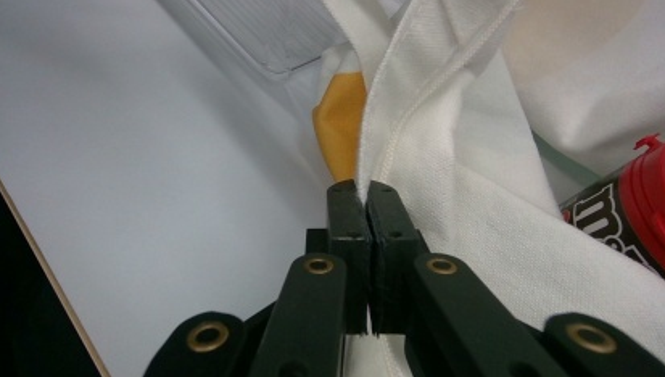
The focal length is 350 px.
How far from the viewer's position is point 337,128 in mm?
164

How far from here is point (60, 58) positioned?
177 millimetres

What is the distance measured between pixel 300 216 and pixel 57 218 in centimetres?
9.9

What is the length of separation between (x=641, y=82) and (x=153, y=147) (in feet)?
0.77

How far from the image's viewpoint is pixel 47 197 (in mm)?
141

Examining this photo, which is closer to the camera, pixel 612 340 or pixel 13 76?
pixel 612 340

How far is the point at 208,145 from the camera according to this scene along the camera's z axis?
0.17 m

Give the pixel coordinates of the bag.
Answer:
(470,194)

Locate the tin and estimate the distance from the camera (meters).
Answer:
(640, 203), 0.123 meters

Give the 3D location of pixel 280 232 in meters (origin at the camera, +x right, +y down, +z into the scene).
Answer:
(-0.023, 0.020, 0.156)

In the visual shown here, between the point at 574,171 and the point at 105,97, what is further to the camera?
the point at 574,171

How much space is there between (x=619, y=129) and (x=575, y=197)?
0.05 m

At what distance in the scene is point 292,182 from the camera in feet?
0.56

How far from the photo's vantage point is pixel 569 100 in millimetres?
187

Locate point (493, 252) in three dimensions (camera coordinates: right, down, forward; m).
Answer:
(0.053, 0.021, 0.115)

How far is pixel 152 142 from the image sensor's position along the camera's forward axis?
164 millimetres

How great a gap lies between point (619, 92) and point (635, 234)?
9.1 centimetres

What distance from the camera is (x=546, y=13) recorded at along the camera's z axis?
0.17 meters

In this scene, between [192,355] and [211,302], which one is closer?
[192,355]
